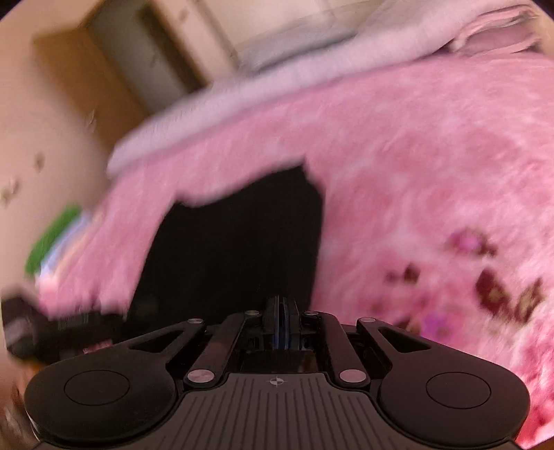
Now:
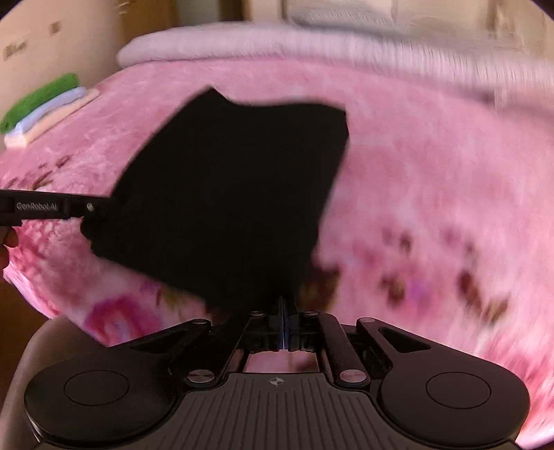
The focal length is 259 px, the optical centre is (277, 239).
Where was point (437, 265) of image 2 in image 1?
[450, 281]
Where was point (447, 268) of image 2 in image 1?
[462, 278]
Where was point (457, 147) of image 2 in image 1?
[438, 123]
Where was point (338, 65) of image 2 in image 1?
[301, 95]
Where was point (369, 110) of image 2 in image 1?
[342, 131]
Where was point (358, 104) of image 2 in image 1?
[330, 130]
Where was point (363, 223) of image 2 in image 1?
[363, 270]
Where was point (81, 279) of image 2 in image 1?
hidden
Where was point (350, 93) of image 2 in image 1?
[319, 121]
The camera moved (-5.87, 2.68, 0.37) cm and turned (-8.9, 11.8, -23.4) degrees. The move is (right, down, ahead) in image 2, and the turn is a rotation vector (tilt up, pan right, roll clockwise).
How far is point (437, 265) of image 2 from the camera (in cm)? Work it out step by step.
Same point in image 1: (450, 281)
Lens distortion: too large to triangulate
Estimated depth ≈ 19.2 cm
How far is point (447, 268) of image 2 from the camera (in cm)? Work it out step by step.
Same point in image 1: (462, 278)
Lens distortion: too large to triangulate
Estimated depth ≈ 19.0 cm
